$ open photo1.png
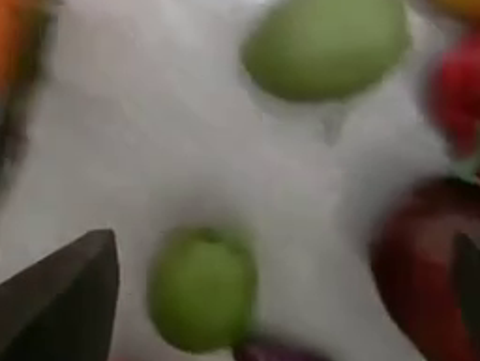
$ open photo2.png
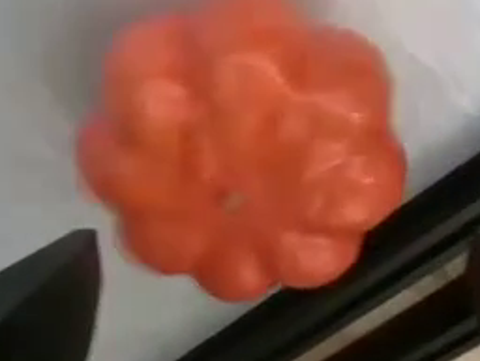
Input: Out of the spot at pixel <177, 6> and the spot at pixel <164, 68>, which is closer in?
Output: the spot at pixel <164, 68>
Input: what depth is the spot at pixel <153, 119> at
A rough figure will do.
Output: 13 cm
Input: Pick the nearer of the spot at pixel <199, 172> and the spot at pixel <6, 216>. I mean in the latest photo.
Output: the spot at pixel <199, 172>
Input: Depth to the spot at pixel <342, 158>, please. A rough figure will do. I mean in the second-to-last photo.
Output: 25 cm
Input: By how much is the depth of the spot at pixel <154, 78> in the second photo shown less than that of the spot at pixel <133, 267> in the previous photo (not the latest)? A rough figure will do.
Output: 13 cm
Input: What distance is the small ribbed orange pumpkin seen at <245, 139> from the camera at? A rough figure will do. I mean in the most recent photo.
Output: 13 cm
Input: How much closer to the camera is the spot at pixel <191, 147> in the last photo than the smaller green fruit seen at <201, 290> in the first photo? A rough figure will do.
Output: 9 cm
